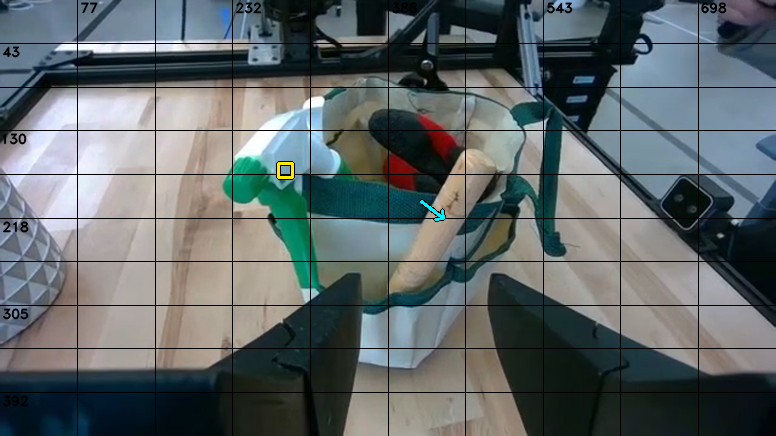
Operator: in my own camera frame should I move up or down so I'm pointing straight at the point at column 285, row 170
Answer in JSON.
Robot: {"answer": "up"}
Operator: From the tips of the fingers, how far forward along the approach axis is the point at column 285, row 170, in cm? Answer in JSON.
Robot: {"answer_cm": 6.9}
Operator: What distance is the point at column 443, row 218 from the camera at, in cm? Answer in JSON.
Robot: {"answer_cm": 18.2}
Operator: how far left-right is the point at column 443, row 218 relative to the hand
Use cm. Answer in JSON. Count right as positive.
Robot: {"right_cm": 1.4}
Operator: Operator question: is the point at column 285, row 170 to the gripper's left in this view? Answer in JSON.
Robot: {"answer": true}
